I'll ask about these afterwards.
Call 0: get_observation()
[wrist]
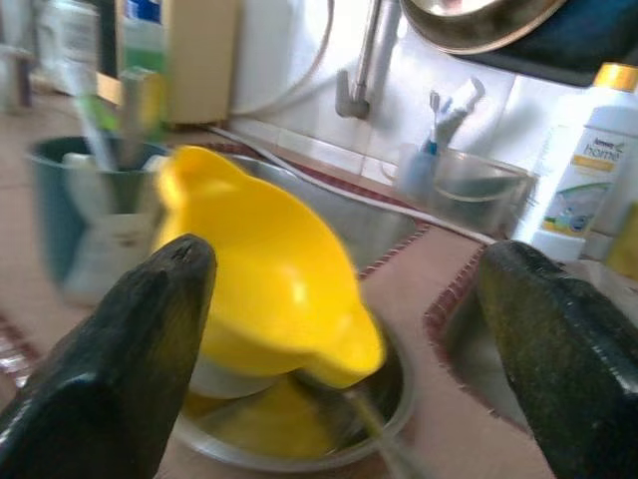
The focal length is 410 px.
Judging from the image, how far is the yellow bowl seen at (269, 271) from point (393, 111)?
Looks like 48.6 centimetres.
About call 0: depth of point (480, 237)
50.2 centimetres or so.
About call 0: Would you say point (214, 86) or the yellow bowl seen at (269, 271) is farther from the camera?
Point (214, 86) sits farther back.
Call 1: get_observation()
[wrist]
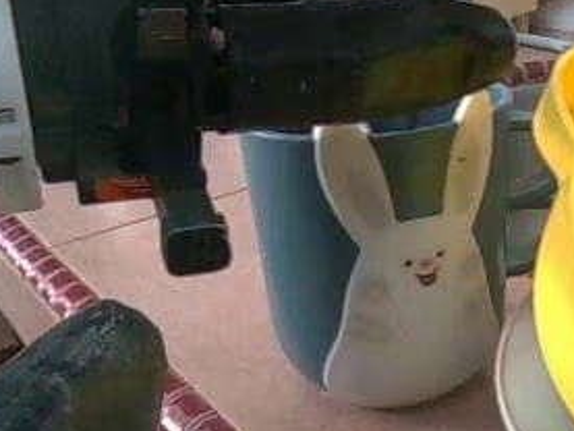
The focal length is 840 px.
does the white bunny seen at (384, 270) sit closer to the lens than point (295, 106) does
no
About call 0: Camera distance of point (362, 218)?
Around 60.7 centimetres.
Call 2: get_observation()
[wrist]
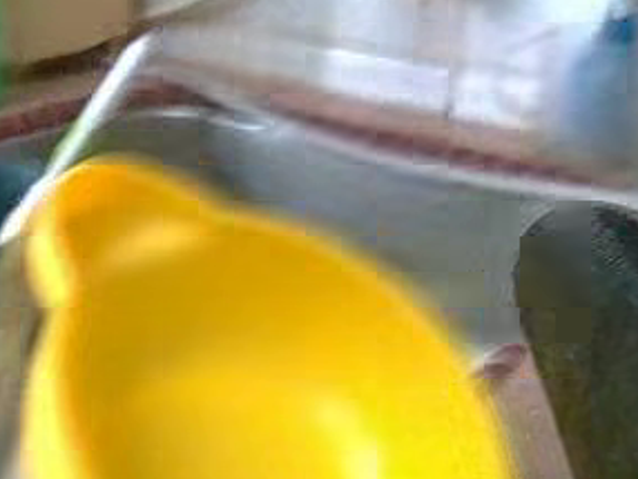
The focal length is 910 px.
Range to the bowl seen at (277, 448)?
The bowl seen at (277, 448) sits about 22.5 centimetres away.
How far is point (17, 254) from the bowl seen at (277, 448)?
Somewhere around 8.0 centimetres.
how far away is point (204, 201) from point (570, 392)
Straight line: 14.5 centimetres.
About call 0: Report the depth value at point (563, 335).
Somewhere near 6.8 centimetres.
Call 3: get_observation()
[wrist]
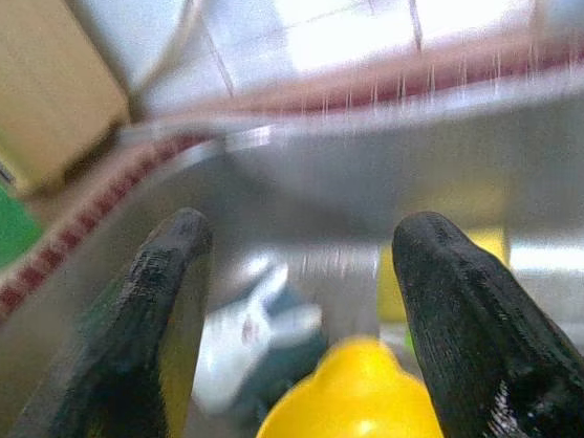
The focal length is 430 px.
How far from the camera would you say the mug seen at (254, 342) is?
The camera is 28.4 centimetres from the mug seen at (254, 342).
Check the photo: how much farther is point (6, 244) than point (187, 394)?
Around 22.2 centimetres, I think.
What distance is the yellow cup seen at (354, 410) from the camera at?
Somewhere near 24.2 centimetres.
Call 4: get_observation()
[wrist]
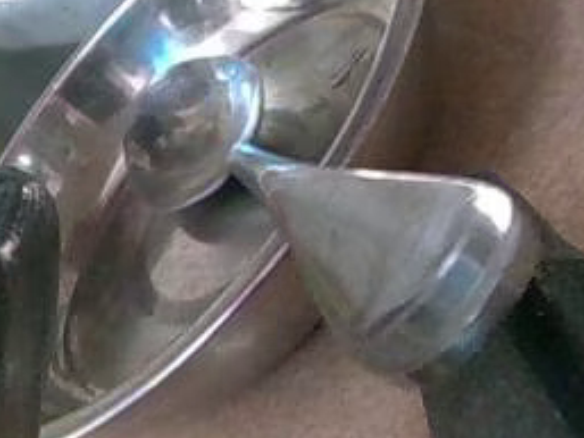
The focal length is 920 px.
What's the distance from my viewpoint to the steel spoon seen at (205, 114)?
Roughly 20.4 centimetres.
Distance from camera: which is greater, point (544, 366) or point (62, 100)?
It would be point (62, 100).
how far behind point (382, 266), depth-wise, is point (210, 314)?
About 4.3 centimetres.
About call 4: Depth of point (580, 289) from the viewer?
8.0 centimetres or so.
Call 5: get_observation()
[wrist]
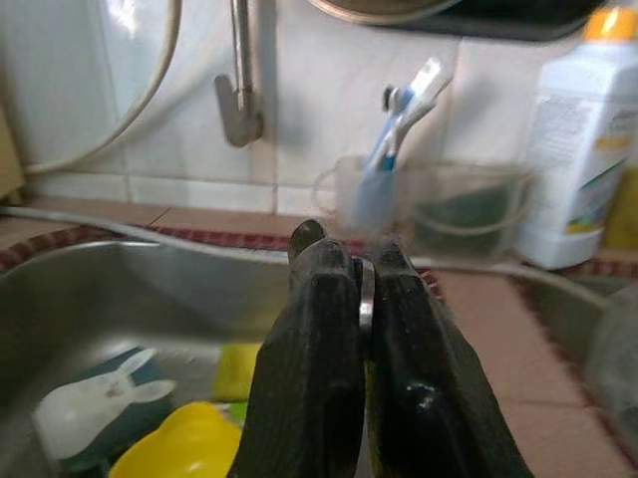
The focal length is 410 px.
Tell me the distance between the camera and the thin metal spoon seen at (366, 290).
7.4 centimetres, roughly.
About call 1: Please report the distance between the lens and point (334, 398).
It's about 27.9 centimetres away.
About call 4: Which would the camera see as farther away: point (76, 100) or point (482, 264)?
Point (76, 100) is further.
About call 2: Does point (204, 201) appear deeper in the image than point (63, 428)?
yes
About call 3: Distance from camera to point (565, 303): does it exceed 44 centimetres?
no
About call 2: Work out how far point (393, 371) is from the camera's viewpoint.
About 23.3 centimetres.
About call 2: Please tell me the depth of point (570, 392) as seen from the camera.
9.5 centimetres.
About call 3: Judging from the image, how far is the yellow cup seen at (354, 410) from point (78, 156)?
Best guess: 32.5 centimetres.
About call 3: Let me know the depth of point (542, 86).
22.9 centimetres or so.
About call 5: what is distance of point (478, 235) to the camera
Maybe 36.4 centimetres.
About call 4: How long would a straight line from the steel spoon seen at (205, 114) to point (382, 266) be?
Straight line: 12.3 centimetres.
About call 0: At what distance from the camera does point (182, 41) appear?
65.1 centimetres.
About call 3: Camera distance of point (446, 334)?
7.5 centimetres from the camera.
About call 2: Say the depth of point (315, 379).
Point (315, 379) sits about 23.7 centimetres away.
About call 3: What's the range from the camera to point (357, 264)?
36.5 centimetres or so.
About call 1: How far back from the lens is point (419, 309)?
23.5 centimetres from the camera.
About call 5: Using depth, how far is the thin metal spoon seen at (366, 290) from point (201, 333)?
Around 42.6 centimetres, point to point.
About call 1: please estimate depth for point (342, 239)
Approximately 23.3 centimetres.
